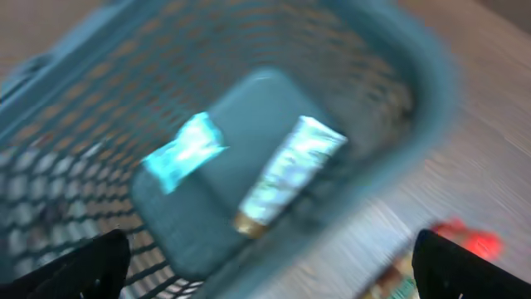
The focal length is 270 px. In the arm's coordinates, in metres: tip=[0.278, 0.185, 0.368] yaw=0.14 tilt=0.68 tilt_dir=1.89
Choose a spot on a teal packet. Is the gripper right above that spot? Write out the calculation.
Teal packet: pixel (184, 151)
Spot straight below the gripper: (296, 215)
Offset right in the image ≈ -0.187 m
Offset up in the image ≈ 0.104 m
Image right, in the arm's axes = (cos(yaw), sin(yaw)) = (cos(0.14), sin(0.14)) = (0.990, 0.140)
Image up, in the arm's axes = (-sin(yaw), cos(yaw)) = (-0.140, 0.990)
Move = offset right * image right + offset up * image up = -0.187 * (0.990, 0.140) + 0.104 * (-0.140, 0.990) = (-0.200, 0.077) m
New position = tip + move = (0.278, 0.185) + (-0.200, 0.077) = (0.078, 0.262) m
Distance to move = sqrt((-0.200)^2 + 0.077^2) = 0.214 m
Lined up (within 0.02 m)? 0.214 >= 0.02, so no
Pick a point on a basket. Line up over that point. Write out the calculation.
Basket: pixel (398, 75)
Spot straight below the gripper: (296, 215)
Offset right in the image ≈ 0.098 m
Offset up in the image ≈ 0.128 m
Image right, in the arm's axes = (cos(yaw), sin(yaw)) = (cos(0.14), sin(0.14)) = (0.990, 0.140)
Image up, in the arm's axes = (-sin(yaw), cos(yaw)) = (-0.140, 0.990)
Move = offset right * image right + offset up * image up = 0.098 * (0.990, 0.140) + 0.128 * (-0.140, 0.990) = (0.079, 0.140) m
New position = tip + move = (0.278, 0.185) + (0.079, 0.140) = (0.357, 0.325) m
Distance to move = sqrt(0.079^2 + 0.140^2) = 0.161 m
Lined up to begin with (within 0.02 m)? 0.161 >= 0.02, so no
